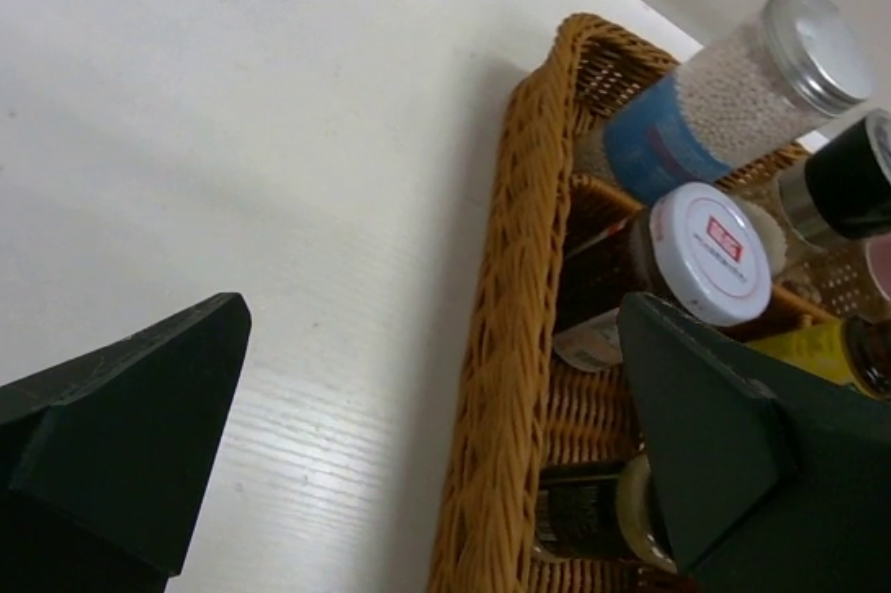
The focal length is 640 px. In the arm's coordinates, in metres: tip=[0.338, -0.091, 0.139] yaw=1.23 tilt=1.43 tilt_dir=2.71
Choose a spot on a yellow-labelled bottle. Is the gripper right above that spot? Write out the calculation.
Yellow-labelled bottle: pixel (860, 355)
Where the gripper would land: (264, 420)
Gap right in the picture ≈ 0.214 m
Gap up in the picture ≈ 0.028 m
Picture right, in the arm's axes = (cos(yaw), sin(yaw)) = (cos(1.23), sin(1.23)) = (0.334, 0.942)
Picture up, in the arm's axes = (-sin(yaw), cos(yaw)) = (-0.942, 0.334)
Move = gap right · picture right + gap up · picture up = 0.214 · (0.334, 0.942) + 0.028 · (-0.942, 0.334) = (0.045, 0.211) m
Goal = tip + move = (0.338, -0.091) + (0.045, 0.211) = (0.383, 0.120) m
Length of the move = √(0.045² + 0.211²) = 0.216 m
Lined up (within 0.02 m)? 0.216 ≥ 0.02, so no
